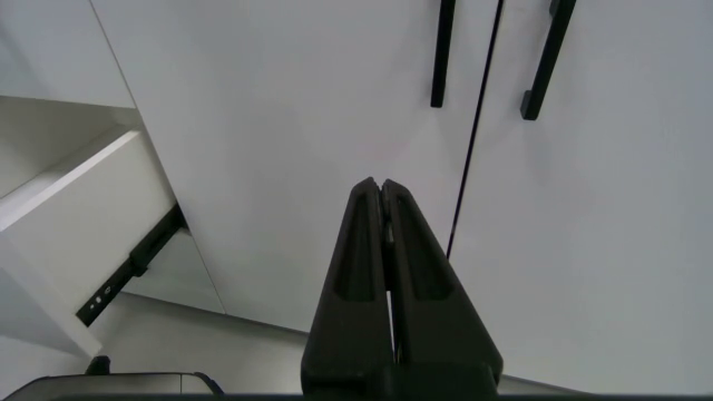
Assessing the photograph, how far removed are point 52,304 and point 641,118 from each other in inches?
24.15

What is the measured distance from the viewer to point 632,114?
1.021 ft

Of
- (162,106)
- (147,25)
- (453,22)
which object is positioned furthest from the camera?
(162,106)

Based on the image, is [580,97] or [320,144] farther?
[320,144]

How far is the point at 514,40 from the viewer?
0.971ft

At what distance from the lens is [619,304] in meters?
0.450

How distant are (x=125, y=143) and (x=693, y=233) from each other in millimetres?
656

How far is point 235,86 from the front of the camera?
1.258ft

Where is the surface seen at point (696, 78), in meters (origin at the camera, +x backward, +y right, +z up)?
(-0.284, 0.279, 0.099)

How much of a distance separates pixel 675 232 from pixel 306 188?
0.408 m

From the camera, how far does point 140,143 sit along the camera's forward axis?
0.478 m

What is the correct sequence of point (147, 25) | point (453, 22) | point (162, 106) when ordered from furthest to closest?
point (162, 106), point (147, 25), point (453, 22)

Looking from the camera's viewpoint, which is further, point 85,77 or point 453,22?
point 85,77

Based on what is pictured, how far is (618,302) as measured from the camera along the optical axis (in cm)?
44.9

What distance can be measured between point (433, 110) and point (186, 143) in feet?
1.002

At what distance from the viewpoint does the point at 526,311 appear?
0.499 metres

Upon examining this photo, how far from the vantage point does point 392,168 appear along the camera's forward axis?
1.322 feet

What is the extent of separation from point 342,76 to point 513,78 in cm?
15.6

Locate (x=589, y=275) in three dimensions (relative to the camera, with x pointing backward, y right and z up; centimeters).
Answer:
(-43.4, 29.3, -9.1)

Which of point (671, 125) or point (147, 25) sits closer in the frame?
point (671, 125)

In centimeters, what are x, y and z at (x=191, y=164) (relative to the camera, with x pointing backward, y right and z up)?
(-47.4, -20.9, 4.9)

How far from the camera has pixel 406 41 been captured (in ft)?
1.031

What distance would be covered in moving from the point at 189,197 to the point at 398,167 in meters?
0.308
